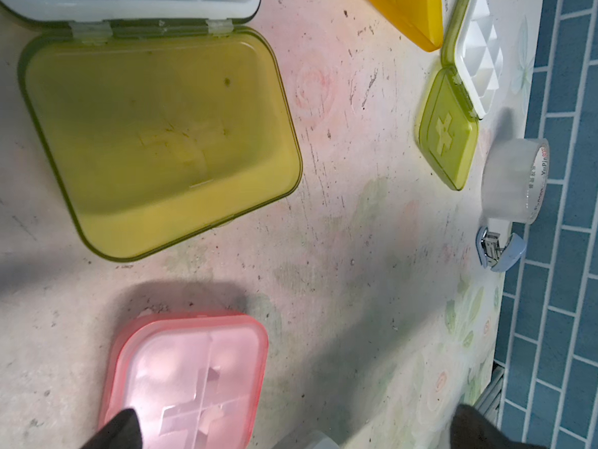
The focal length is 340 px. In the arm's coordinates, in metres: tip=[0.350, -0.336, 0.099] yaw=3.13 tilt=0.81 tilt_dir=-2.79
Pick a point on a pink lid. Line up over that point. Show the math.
Pink lid: pixel (186, 372)
Going straight down, the gripper lands at: (181, 322)
Offset right in the image ≈ -0.001 m
Offset up in the image ≈ -0.019 m
Image right, in the arm's axes = (cos(yaw), sin(yaw)) = (cos(3.13), sin(3.13)) = (-1.000, 0.012)
Image up, in the arm's axes = (-sin(yaw), cos(yaw)) = (-0.012, -1.000)
Move = offset right × image right + offset up × image up = -0.001 × (-1.000, 0.012) + (-0.019) × (-0.012, -1.000) = (0.001, 0.019) m
Target = tip + move = (0.350, -0.336) + (0.001, 0.019) = (0.351, -0.317) m
Length of the move = √(0.001² + 0.019²) = 0.019 m
Lined up already (within 0.02 m)? 0.019 < 0.02, so yes
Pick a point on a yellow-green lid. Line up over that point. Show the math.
Yellow-green lid: pixel (162, 118)
Going straight down, the gripper lands at: (181, 322)
Offset right in the image ≈ 0.003 m
Offset up in the image ≈ 0.078 m
Image right, in the arm's axes = (cos(yaw), sin(yaw)) = (cos(3.13), sin(3.13)) = (-1.000, 0.012)
Image up, in the arm's axes = (-sin(yaw), cos(yaw)) = (-0.012, -1.000)
Move = offset right × image right + offset up × image up = 0.003 × (-1.000, 0.012) + 0.078 × (-0.012, -1.000) = (-0.004, -0.078) m
Target = tip + move = (0.350, -0.336) + (-0.004, -0.078) = (0.346, -0.414) m
Length of the move = √((-0.004)² + (-0.078)²) = 0.078 m
Lined up already (within 0.02 m)? 0.078 ≥ 0.02, so no
